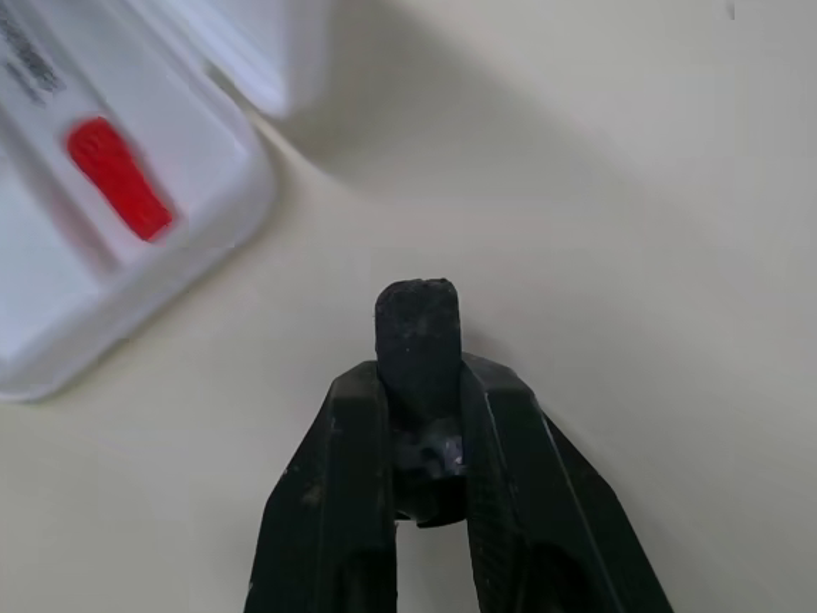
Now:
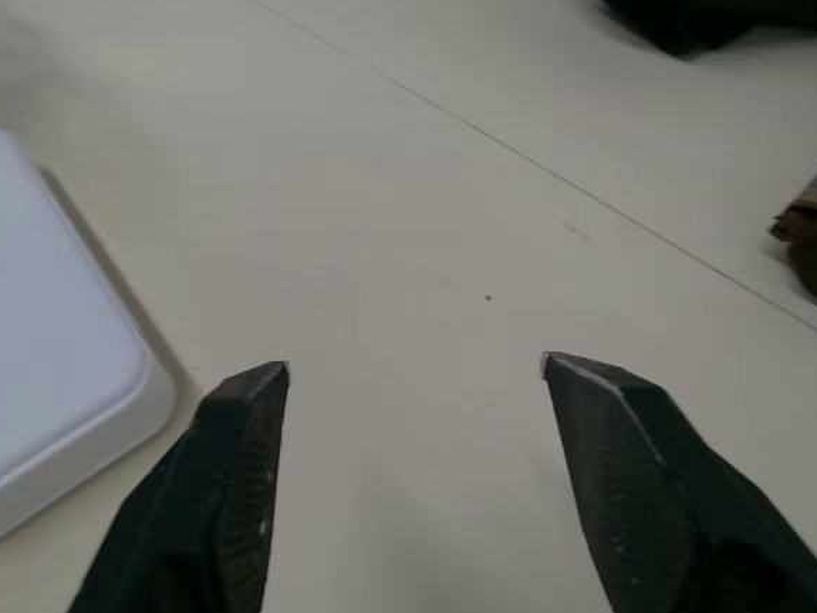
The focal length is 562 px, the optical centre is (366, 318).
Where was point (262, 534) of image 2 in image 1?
on the gripper
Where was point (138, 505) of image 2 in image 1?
on the gripper
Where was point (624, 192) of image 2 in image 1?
out of view
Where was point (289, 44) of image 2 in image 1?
out of view
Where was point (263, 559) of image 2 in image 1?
on the gripper
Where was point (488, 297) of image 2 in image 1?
[697, 18]
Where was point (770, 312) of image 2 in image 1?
out of view
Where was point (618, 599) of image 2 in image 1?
on the gripper
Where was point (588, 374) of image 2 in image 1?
on the gripper
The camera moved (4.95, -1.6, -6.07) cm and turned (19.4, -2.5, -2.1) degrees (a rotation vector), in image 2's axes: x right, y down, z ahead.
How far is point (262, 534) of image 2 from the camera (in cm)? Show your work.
Same point in image 1: it moves with the camera, so can't triangulate
Depth by eye ≈ 7.5 cm
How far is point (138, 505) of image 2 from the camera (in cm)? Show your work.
Same point in image 1: it moves with the camera, so can't triangulate
Depth by eye ≈ 6.4 cm
